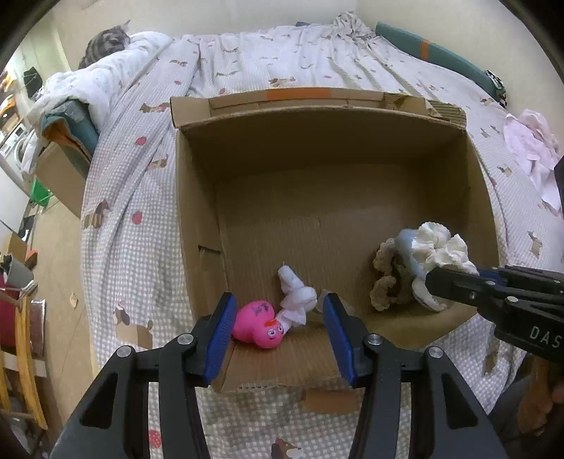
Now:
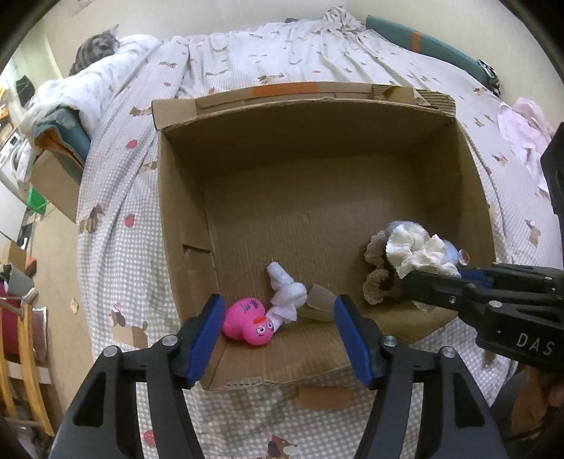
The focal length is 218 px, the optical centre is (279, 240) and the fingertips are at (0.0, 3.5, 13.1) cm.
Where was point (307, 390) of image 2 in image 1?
[314, 394]
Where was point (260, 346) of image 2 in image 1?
[270, 349]
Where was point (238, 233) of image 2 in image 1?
[250, 235]
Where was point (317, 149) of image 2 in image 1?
[331, 156]
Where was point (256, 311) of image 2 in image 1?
[267, 314]
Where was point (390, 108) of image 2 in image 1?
[403, 118]
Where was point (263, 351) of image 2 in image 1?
[273, 354]
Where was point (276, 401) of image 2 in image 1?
[282, 404]
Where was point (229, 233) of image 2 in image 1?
[240, 235]
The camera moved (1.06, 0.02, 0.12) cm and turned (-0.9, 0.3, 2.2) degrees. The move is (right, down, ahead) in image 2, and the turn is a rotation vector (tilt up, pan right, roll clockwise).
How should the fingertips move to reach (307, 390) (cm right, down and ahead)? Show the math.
In image 1: (314, 394)
Lens distortion: too large to triangulate
Depth by eye ≈ 16.8 cm
Right of the camera ≈ 2.6 cm
Down from the camera ≈ 14.2 cm
From the fingertips = (right, down, depth) − fingertips = (2.6, 14.2, 16.8) − (0.0, 3.5, 13.1) = (2.6, 10.7, 3.7) cm
Would the fingertips close on that exact spot? no
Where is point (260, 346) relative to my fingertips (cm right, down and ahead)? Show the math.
In image 1: (270, 349)
Lens distortion: too large to triangulate
Depth by eye ≈ 17.7 cm
Right of the camera ≈ -1.7 cm
Down from the camera ≈ 9.4 cm
From the fingertips = (right, down, depth) − fingertips = (-1.7, 9.4, 17.7) − (0.0, 3.5, 13.1) = (-1.7, 5.9, 4.6) cm
Would the fingertips close on that exact spot? no
